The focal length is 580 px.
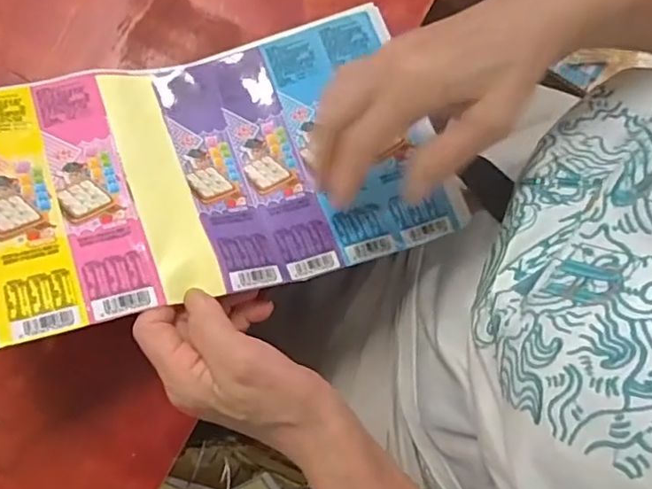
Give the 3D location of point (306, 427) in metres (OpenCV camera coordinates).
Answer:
(-0.012, 0.092, 0.296)

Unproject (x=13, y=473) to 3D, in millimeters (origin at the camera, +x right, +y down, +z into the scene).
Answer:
(-200, 146, 349)

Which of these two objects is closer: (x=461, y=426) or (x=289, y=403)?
(x=289, y=403)

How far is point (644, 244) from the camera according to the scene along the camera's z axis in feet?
0.84

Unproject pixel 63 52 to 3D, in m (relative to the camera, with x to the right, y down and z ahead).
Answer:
(-0.191, -0.138, 0.393)

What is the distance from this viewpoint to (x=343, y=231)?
380 millimetres

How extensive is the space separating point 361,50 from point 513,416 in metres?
0.27

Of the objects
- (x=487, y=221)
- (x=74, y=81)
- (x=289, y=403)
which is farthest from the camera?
(x=487, y=221)

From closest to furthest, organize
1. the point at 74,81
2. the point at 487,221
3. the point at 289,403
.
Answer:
the point at 289,403, the point at 74,81, the point at 487,221

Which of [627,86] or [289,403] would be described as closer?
[289,403]

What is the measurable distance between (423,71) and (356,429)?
185 millimetres

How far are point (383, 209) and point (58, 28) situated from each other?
10.51 inches

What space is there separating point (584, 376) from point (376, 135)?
0.461 feet

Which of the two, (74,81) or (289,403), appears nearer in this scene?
(289,403)

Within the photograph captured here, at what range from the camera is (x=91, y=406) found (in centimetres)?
37.0

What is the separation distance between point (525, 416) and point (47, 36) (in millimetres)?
386

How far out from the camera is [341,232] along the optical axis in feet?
1.25

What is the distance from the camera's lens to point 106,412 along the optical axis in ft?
1.21

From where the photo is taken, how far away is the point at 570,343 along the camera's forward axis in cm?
24.5

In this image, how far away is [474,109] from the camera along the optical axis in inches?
11.28

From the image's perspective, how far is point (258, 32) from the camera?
41.4 centimetres

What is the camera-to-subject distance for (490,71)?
28.2 cm

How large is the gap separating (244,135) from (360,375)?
0.757ft
